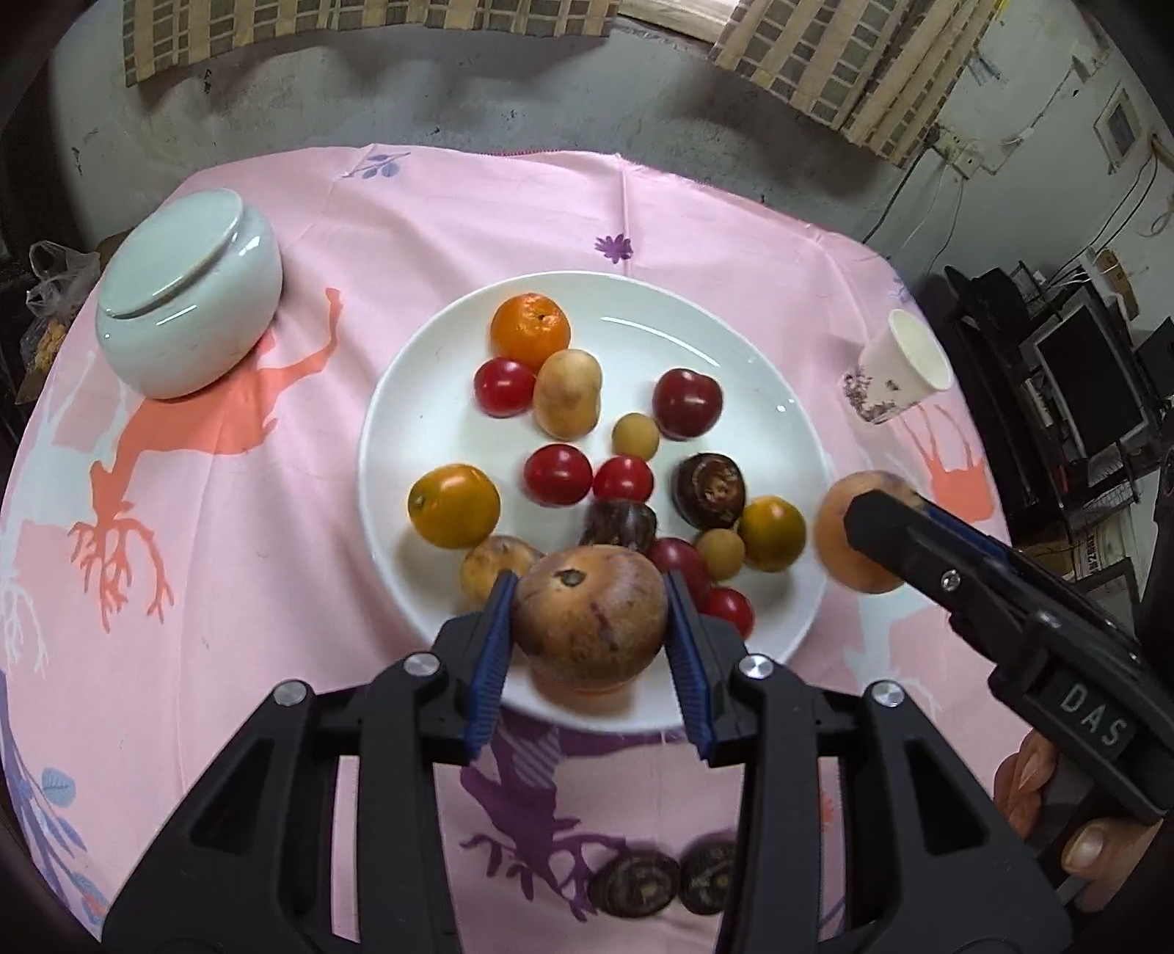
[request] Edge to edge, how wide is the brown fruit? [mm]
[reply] 37 millimeters
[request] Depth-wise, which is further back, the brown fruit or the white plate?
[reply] The white plate
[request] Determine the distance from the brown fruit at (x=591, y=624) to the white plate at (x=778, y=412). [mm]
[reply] 225 millimeters
